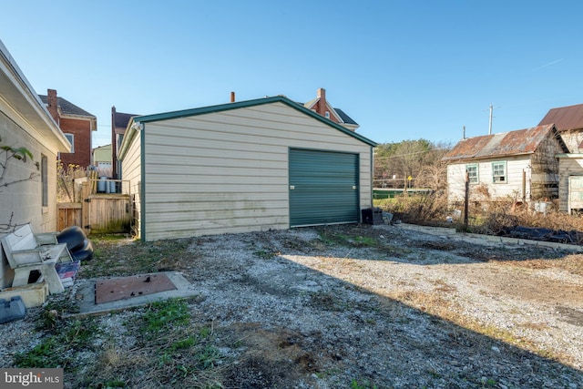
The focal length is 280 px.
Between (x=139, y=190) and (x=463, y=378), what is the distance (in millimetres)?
6618

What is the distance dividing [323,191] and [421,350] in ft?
21.9

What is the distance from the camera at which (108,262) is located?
4676 millimetres

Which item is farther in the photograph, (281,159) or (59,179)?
(59,179)

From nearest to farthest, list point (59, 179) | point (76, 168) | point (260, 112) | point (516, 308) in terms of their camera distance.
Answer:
point (516, 308) < point (260, 112) < point (59, 179) < point (76, 168)

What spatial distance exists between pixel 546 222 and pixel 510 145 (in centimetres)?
864

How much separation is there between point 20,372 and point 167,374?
994 millimetres

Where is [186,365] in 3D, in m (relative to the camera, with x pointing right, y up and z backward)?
(-0.70, -1.13, -1.83)

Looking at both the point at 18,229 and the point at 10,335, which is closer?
the point at 10,335

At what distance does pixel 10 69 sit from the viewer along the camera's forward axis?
2.77 m

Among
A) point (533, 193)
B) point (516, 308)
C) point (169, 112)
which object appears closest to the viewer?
point (516, 308)

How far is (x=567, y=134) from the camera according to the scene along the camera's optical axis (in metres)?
18.8

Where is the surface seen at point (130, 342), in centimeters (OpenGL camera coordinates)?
(-125, -115, -216)

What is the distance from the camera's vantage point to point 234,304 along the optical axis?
2965mm

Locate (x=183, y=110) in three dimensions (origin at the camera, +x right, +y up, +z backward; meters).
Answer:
(-2.53, 1.96, -6.49)

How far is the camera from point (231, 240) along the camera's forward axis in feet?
21.4

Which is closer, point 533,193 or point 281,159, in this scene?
point 281,159

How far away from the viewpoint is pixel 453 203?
1342cm

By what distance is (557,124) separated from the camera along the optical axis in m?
19.6

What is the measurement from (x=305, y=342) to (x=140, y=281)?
8.30ft

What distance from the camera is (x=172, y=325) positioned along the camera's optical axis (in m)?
2.42

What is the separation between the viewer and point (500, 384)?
174cm

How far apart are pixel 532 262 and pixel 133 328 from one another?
20.6ft
